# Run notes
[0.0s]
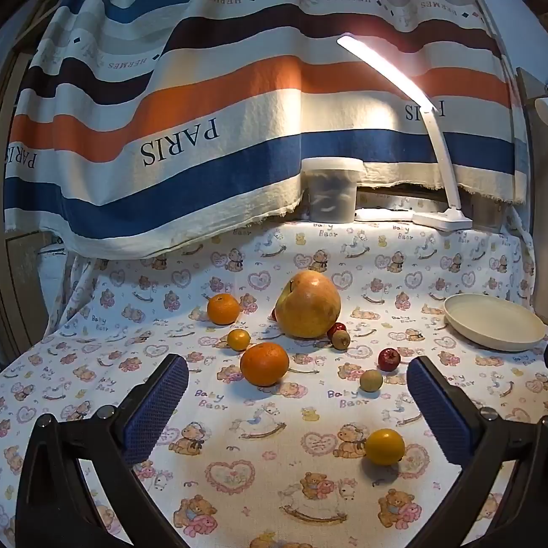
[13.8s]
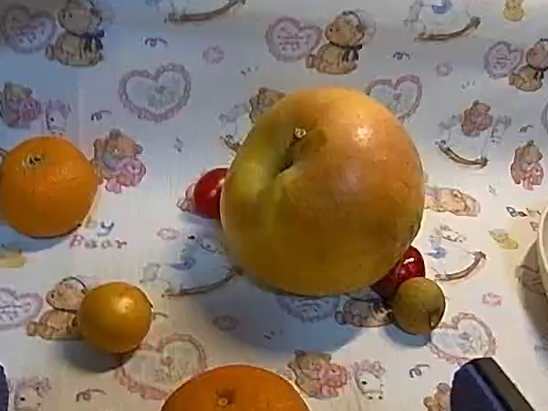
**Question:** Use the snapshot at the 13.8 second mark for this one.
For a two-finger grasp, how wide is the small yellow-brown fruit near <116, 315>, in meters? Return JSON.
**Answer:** {"estimate_m": 0.029}

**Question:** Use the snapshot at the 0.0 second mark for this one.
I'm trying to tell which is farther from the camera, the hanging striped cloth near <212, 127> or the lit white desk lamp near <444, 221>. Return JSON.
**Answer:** {"estimate": "lit white desk lamp"}

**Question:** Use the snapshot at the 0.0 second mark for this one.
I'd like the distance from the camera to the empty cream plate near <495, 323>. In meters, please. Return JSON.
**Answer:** {"estimate_m": 0.342}

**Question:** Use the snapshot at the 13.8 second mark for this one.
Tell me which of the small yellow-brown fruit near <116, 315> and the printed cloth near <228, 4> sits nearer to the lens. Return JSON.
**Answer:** {"estimate": "small yellow-brown fruit"}

